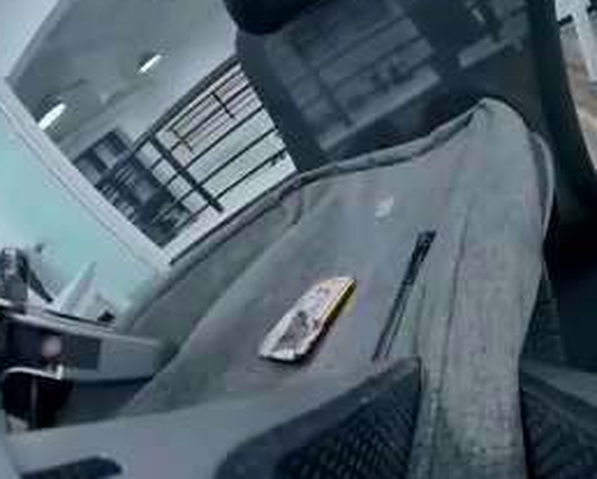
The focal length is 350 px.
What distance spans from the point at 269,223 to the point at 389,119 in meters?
0.227

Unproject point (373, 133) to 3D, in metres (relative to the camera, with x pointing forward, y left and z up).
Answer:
(0.473, -0.098, 0.149)

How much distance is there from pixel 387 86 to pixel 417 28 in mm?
87

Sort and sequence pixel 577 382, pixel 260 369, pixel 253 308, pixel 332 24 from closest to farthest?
1. pixel 577 382
2. pixel 260 369
3. pixel 253 308
4. pixel 332 24

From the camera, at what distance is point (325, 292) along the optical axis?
220 millimetres

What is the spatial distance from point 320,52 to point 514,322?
0.483 m

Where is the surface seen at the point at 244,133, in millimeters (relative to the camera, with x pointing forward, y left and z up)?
(2922, 466, 840)

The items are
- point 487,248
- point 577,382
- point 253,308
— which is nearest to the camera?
point 577,382

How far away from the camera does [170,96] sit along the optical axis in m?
5.048

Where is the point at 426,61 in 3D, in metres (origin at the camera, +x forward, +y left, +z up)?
(0.385, -0.146, 0.224)

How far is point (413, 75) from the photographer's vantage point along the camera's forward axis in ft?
1.325

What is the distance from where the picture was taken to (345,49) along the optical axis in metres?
0.450

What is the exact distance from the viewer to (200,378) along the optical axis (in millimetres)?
224

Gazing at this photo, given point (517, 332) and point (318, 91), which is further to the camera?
point (318, 91)

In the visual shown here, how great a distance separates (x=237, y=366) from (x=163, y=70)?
17.817 feet

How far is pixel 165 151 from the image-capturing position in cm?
296.9

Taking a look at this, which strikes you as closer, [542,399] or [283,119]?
[542,399]

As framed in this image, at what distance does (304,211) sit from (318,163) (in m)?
0.228

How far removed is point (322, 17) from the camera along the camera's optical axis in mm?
450

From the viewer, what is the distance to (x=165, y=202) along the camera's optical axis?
358.5 cm

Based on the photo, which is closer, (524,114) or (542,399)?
(542,399)

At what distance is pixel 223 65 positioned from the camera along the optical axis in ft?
8.110

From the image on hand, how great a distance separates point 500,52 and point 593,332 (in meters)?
0.358
